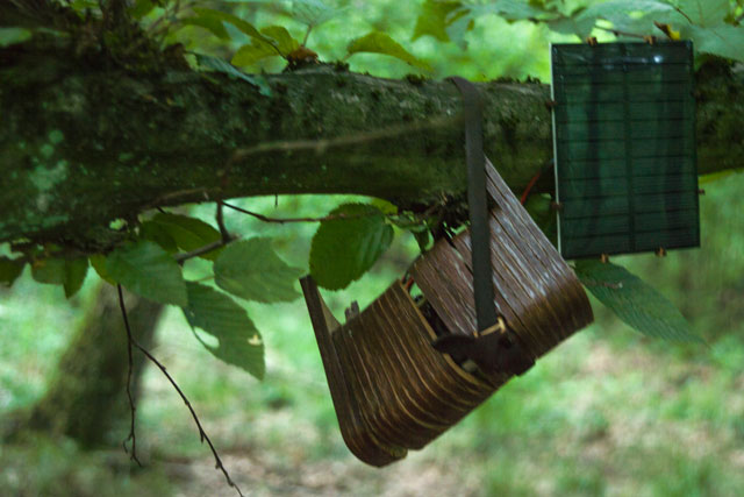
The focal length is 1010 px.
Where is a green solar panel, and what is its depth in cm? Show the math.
Location: (623, 147)
Edge pixels: (621, 44), (628, 251)
Size in pixels = √((628 − 621)² + (251 − 44)²) = 207 px
Real size ≈ 17.5 cm
Distance from the camera = focal length × real size / size in pixels = 1010 × 17.5 / 207 = 85.4 cm
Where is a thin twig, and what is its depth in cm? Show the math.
Location: (342, 139)
Edge pixels: (230, 157), (460, 118)
Size in pixels = √((460 − 230)² + (157 − 118)²) = 233 px
Real size ≈ 18.0 cm
Distance from the camera = focal length × real size / size in pixels = 1010 × 18.0 / 233 = 78.0 cm
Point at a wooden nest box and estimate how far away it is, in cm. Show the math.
Location: (417, 331)
Edge pixels: (338, 417), (555, 249)
Size in pixels = √((555 − 338)² + (417 − 249)²) = 274 px
Real size ≈ 21.6 cm
Distance from the camera = focal length × real size / size in pixels = 1010 × 21.6 / 274 = 79.6 cm
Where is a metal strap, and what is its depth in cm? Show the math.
Location: (478, 206)
Edge pixels: (466, 80), (487, 327)
Size in pixels = √((487 − 466)² + (327 − 80)²) = 248 px
Real size ≈ 19.4 cm
Distance from the camera = focal length × real size / size in pixels = 1010 × 19.4 / 248 = 79.0 cm
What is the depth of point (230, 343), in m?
0.835
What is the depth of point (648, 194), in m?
0.858
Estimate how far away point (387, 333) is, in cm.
82.2
